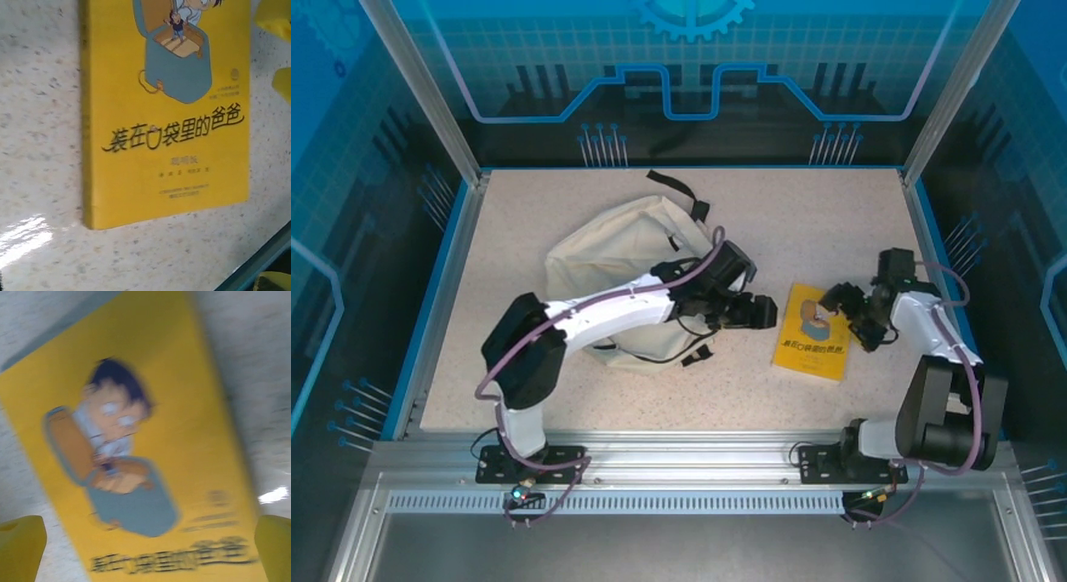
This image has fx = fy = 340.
Check whether the end effector's approach axis comes within 1 centimetre of the book at pixel [169, 104].
(A) No
(B) Yes
(A)
Forward distance along the tool axis, fingertips to the book at pixel [169, 104]?
(A) 16 centimetres
(B) 9 centimetres
(A)
